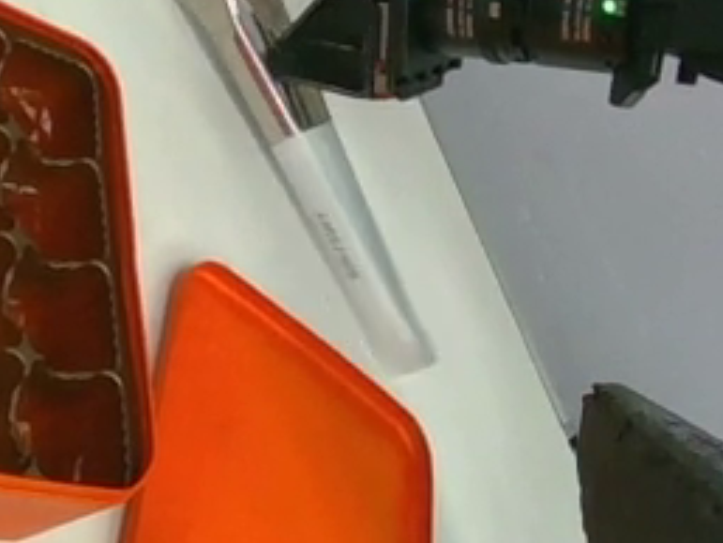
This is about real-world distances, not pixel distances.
1. How far is the spot at pixel (125, 257) away from the spot at pixel (243, 209)? Reply in plain English.
The distance is about 17.5 cm.
2. Quick one: depth of the spot at pixel (701, 299)? Reply in plain English.
It's about 85.8 cm away.
3. Straight-line distance, the spot at pixel (645, 246) to the spot at pixel (701, 299)? Reply in plain English.
My estimate is 5.2 cm.
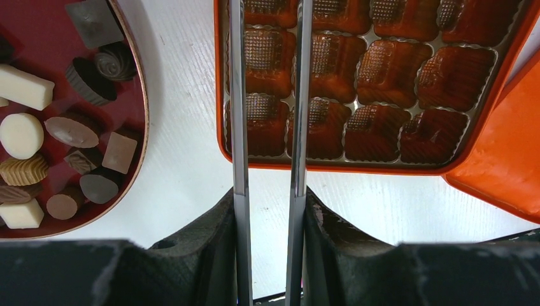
4. How far is the chocolate located at (71, 132) away from the dark-red plate located at (48, 44)? Reply in plain English.
The distance is about 6.4 cm.
5. Quick one: depth of the spot at pixel (27, 66)? Reply in plain English.
It's about 20.3 cm away.
6. Straight-line distance, the spot at pixel (27, 66) to the spot at pixel (139, 50)? Reply in plain English.
My estimate is 8.3 cm.
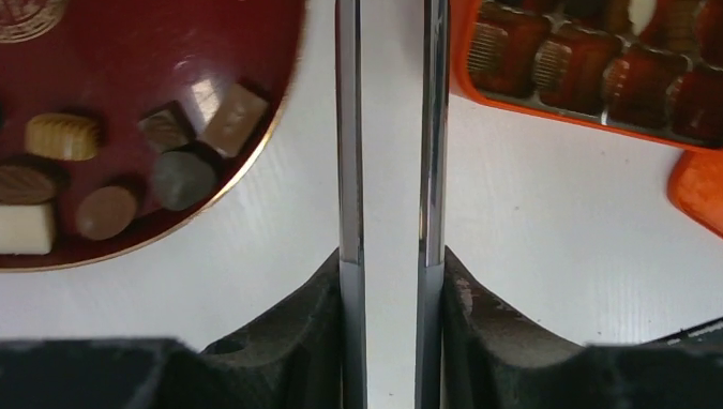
7. How far is the round dark-red plate located at (174, 23) away from the spot at pixel (277, 69)? Reply in plain English.
The distance is about 5.7 cm.
8. Quick one: depth of the round dark-red plate located at (174, 23)? Reply in plain English.
It's about 24.8 cm away.
9. Straight-line distance, the spot at pixel (133, 33) to the spot at pixel (718, 397)? Reply in plain English.
My estimate is 28.0 cm.
